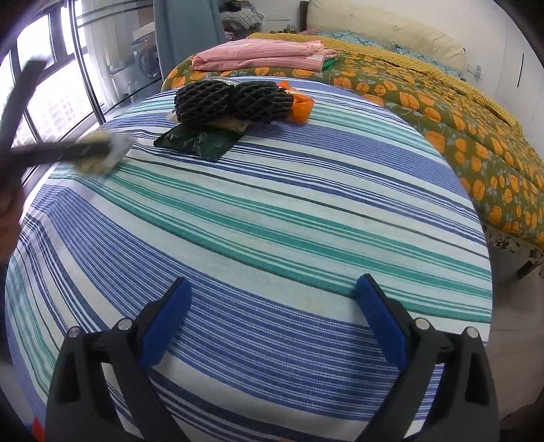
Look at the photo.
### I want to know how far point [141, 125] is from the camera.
Around 263 mm

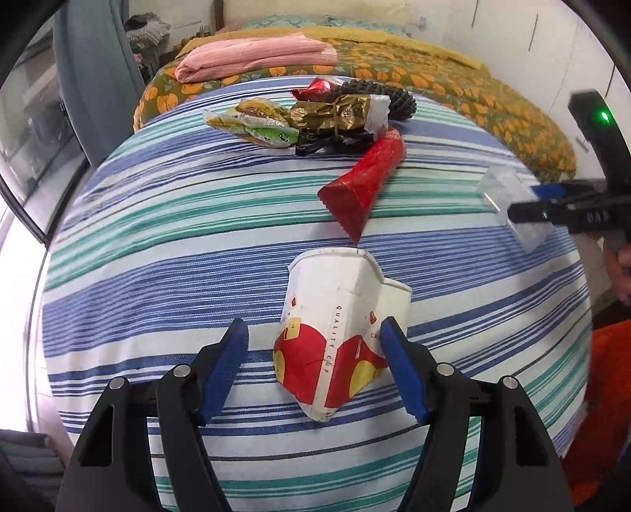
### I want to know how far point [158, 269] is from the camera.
Around 141 mm

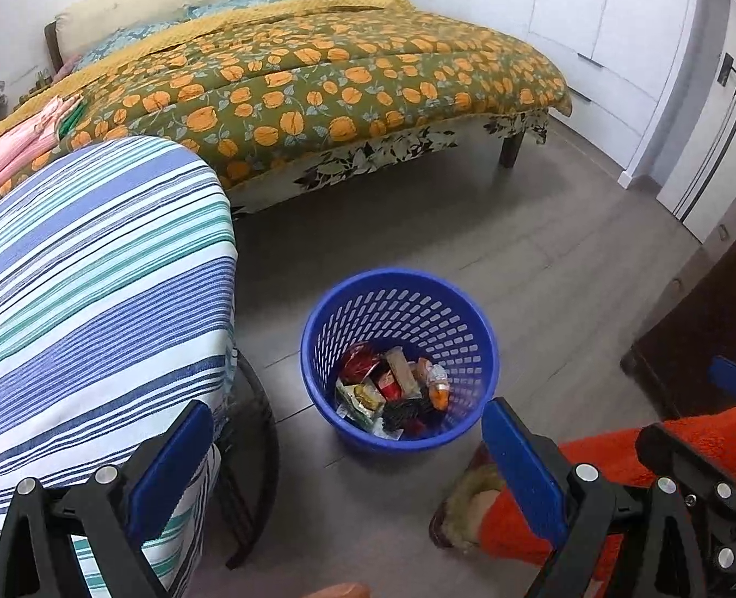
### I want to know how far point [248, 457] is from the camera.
Around 539 mm

